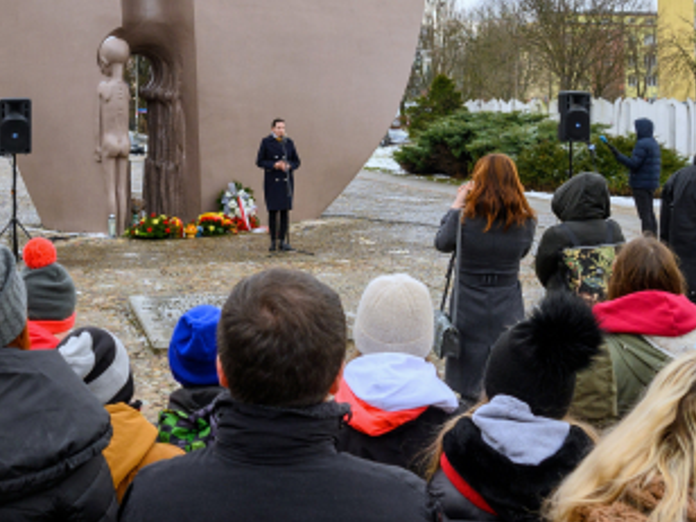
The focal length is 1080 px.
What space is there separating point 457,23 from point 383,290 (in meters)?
38.6

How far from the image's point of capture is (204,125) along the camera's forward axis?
1276cm

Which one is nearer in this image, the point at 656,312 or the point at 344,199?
the point at 656,312

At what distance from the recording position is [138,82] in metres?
19.0

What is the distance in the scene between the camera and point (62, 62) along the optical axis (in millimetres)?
11937

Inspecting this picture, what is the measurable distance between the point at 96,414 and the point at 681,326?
5.58 feet

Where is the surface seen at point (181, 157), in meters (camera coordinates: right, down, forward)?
(-2.05, -1.28, 13.14)

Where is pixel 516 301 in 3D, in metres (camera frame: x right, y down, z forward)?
(0.76, 0.19, 5.00)

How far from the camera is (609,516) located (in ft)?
5.09

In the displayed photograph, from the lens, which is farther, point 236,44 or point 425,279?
point 236,44

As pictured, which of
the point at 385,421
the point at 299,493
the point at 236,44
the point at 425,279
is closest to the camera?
the point at 299,493

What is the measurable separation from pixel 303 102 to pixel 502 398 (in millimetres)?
11327

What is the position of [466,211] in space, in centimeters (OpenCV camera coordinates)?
(53, -23, 499)

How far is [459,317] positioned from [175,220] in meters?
8.05

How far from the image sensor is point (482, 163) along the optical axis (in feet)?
16.3

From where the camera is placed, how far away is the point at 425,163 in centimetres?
2443

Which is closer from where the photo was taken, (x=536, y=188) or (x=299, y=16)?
(x=299, y=16)

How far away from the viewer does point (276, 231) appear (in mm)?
11419

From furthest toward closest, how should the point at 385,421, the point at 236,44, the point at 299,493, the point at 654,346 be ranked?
the point at 236,44 > the point at 654,346 > the point at 385,421 > the point at 299,493

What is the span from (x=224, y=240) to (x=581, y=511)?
1093cm

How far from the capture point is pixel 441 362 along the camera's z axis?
23.0ft

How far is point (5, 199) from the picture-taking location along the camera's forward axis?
58.8 feet

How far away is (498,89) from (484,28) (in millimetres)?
2180
